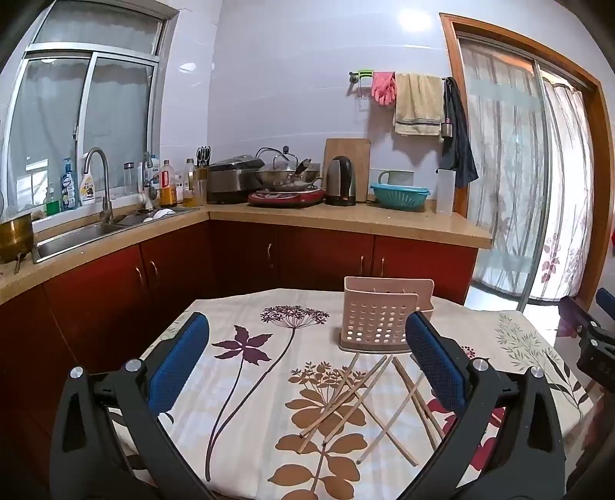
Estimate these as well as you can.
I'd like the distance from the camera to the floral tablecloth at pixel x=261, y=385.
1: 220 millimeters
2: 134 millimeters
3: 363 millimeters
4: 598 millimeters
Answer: 3
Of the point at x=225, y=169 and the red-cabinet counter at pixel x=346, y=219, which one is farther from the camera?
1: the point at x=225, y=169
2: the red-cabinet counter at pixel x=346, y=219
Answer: 1
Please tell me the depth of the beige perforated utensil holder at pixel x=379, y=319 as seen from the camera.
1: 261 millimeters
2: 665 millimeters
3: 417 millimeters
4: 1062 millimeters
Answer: 3
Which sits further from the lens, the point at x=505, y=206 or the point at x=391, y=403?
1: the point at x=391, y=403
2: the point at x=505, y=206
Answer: 2
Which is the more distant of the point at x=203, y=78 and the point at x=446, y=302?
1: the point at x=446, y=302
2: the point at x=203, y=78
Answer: 2
